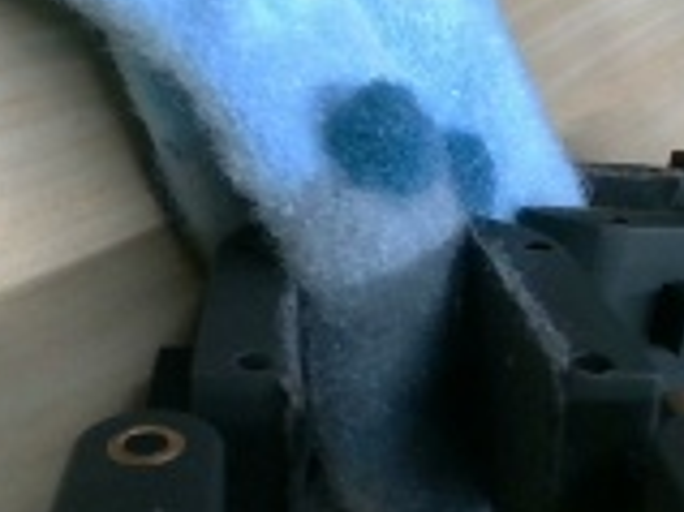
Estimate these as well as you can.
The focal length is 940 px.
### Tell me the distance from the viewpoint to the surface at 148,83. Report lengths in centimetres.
About 10.0 centimetres.

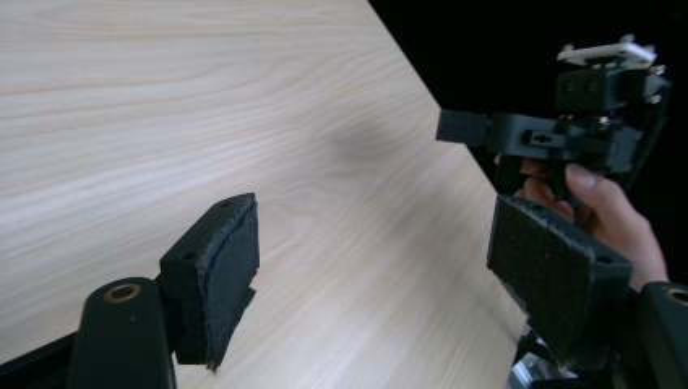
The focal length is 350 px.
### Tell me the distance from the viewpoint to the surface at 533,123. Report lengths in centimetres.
About 21.3 centimetres.

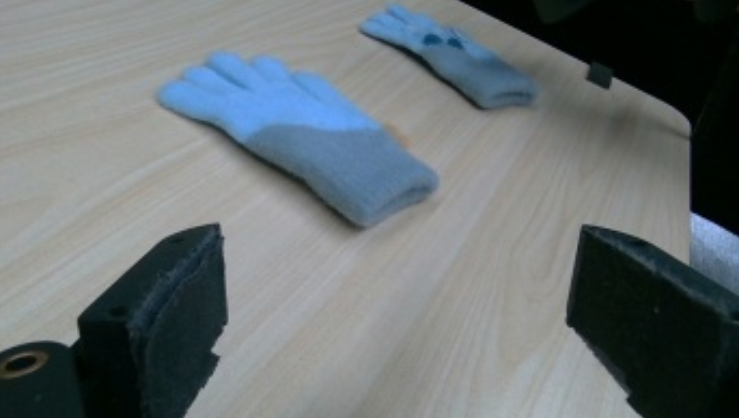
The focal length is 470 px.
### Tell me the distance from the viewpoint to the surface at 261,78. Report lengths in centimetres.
About 24.6 centimetres.

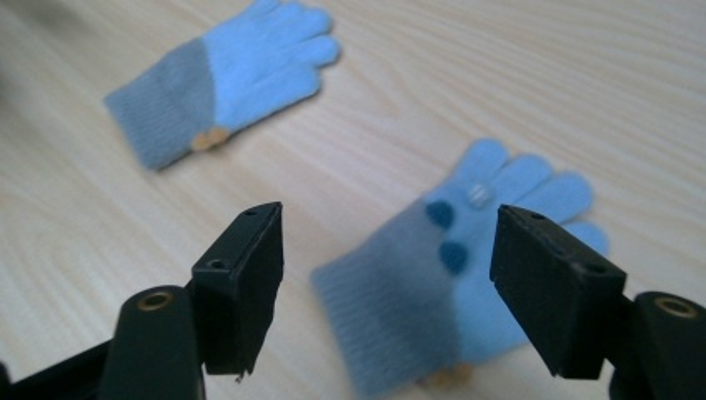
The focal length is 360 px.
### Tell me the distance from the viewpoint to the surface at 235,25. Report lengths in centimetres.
About 22.1 centimetres.

